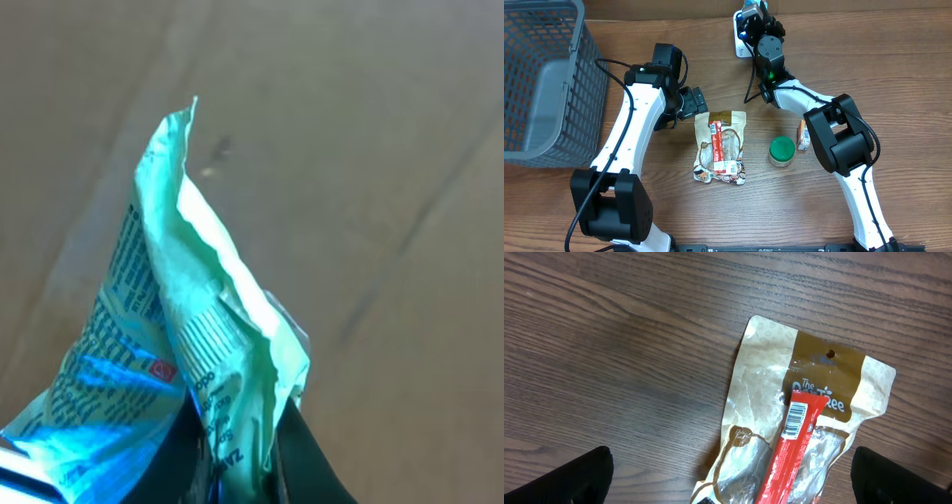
How far ahead along the tool axis is the red bar @ 795,441 from the TCP (millimeters)? Answer: Around 83 millimeters
Left or right: where is the red bar @ 795,441 relative to the jaws? Answer: Right
